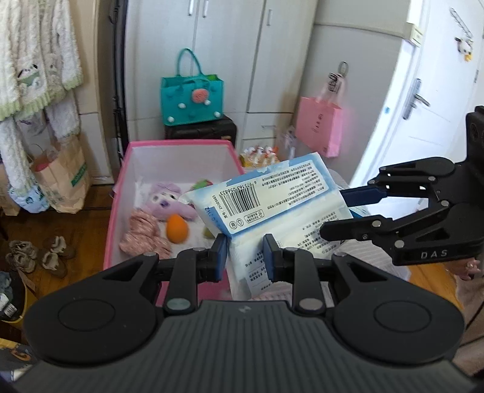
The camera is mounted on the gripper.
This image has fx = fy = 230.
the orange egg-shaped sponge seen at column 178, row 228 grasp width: 4.0 cm
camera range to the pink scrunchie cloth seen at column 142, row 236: 29.2 cm
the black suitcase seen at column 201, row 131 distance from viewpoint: 102.3 cm
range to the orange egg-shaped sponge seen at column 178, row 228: 35.3 cm
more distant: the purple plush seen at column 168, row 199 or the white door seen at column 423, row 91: the white door
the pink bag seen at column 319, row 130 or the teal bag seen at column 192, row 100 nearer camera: the teal bag
